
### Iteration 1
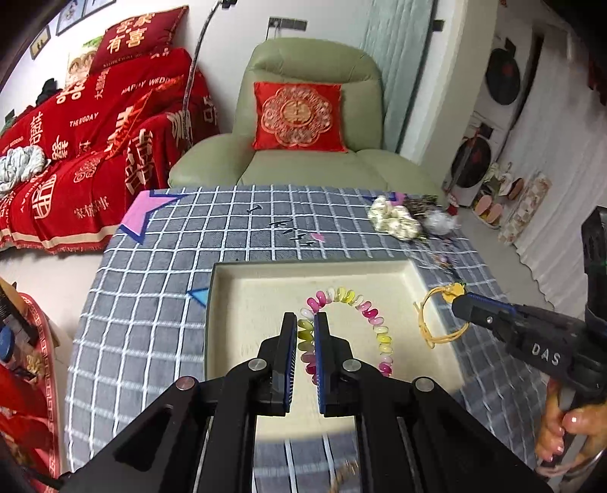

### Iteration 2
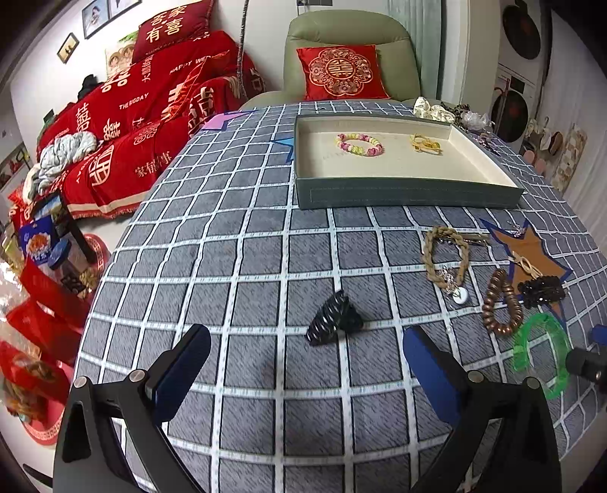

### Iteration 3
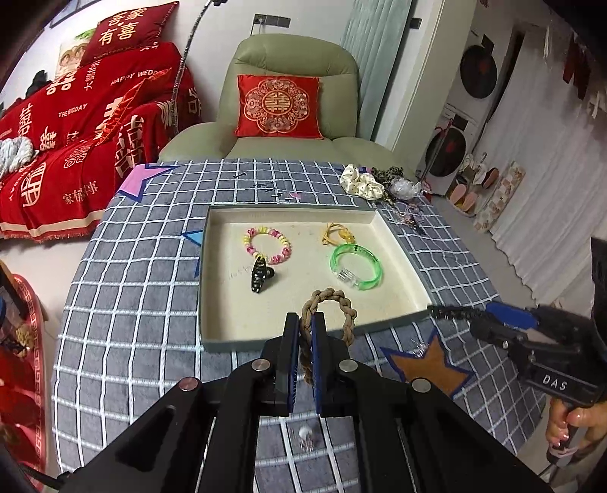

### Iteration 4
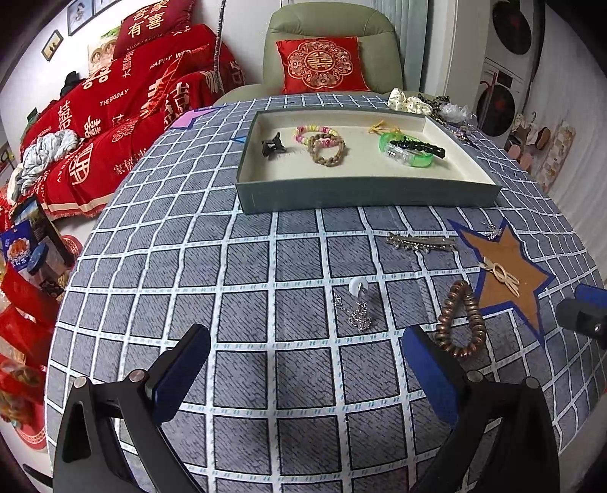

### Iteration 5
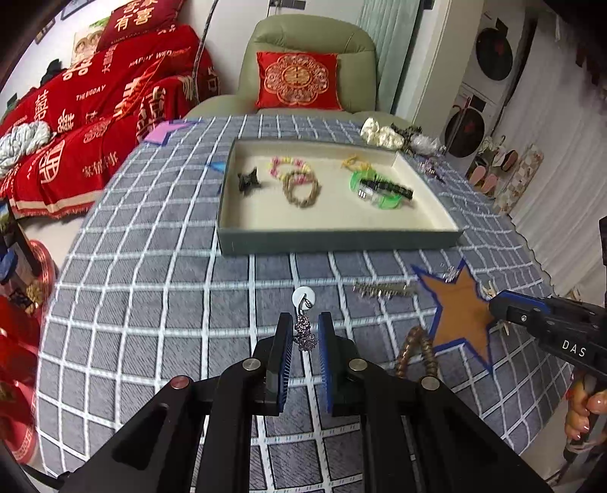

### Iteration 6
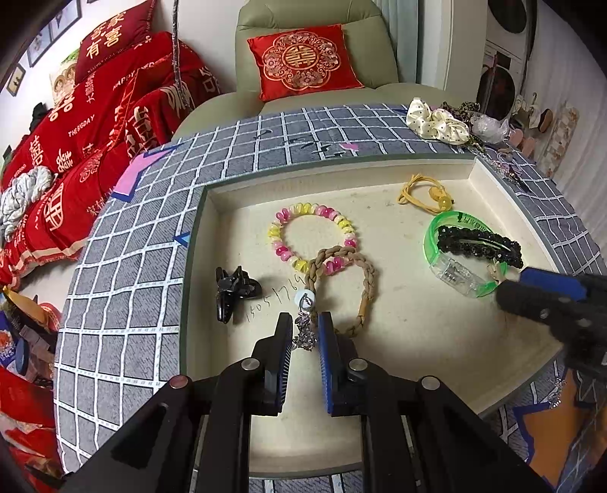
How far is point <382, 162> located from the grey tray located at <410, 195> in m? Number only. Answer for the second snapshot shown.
0.084

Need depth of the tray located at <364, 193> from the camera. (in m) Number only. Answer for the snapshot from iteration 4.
0.197

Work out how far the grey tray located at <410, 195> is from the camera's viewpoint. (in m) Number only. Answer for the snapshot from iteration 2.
0.208

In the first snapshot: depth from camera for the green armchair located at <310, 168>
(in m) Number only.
0.803

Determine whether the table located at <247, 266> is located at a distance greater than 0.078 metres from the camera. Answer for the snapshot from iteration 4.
Yep.

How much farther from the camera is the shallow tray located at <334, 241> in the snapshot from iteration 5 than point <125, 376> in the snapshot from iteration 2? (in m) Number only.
0.100

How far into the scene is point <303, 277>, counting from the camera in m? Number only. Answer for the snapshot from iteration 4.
0.165

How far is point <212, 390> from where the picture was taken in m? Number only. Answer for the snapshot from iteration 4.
0.119

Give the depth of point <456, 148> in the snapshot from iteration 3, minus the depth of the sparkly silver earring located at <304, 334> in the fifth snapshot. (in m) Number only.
1.430

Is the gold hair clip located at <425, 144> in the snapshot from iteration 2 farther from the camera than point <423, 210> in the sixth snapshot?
Yep.

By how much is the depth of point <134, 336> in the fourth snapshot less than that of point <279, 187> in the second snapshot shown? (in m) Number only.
0.113

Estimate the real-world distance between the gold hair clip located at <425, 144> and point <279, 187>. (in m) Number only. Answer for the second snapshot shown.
0.249

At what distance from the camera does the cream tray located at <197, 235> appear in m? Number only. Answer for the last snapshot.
0.156

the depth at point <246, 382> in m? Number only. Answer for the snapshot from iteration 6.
0.066

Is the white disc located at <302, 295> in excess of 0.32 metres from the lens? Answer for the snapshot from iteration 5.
Nope.

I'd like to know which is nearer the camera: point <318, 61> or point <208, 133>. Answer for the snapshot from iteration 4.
point <208, 133>

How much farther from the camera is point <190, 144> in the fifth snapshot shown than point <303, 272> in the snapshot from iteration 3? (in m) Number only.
0.050

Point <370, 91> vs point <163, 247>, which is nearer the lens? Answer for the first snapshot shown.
point <163, 247>

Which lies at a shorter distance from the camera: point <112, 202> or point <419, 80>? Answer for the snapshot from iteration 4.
point <112, 202>

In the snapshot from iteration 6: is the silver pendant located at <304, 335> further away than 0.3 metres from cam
Nope.

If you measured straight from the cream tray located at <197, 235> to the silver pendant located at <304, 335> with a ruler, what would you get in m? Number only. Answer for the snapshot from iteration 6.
0.103

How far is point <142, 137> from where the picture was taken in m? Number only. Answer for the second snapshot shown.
0.847

